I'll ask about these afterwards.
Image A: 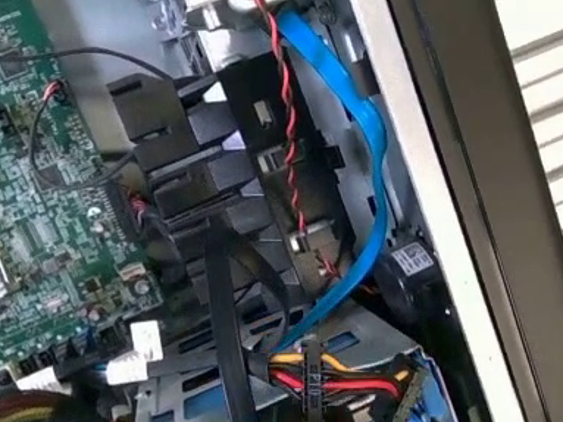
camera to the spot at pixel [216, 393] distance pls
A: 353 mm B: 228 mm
B
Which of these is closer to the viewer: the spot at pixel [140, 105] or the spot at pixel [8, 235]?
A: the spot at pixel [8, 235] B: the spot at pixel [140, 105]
B
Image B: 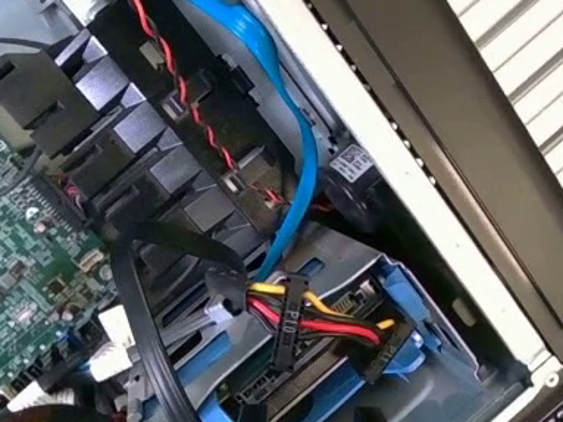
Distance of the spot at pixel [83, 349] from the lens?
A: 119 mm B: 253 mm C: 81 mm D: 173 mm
B
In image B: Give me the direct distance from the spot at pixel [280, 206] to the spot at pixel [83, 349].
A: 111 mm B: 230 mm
A
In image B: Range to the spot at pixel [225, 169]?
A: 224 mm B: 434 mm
A
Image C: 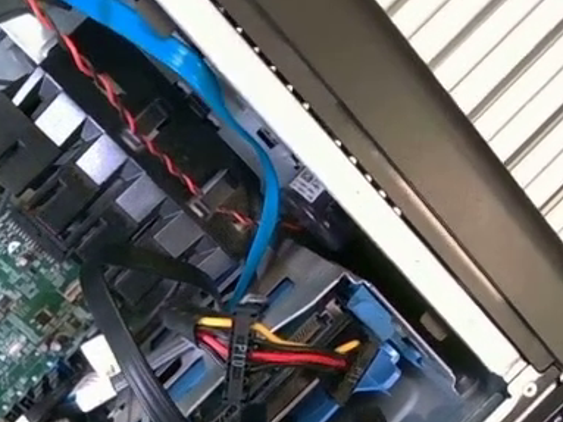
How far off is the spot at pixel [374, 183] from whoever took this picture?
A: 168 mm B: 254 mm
A
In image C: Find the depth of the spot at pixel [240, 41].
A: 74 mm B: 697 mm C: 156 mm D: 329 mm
C
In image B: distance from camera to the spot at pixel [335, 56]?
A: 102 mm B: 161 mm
B
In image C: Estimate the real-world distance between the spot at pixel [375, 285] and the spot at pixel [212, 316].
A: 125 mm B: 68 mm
B
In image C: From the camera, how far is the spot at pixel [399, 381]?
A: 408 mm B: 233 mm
B
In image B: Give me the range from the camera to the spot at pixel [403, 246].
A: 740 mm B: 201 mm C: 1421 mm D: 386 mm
B
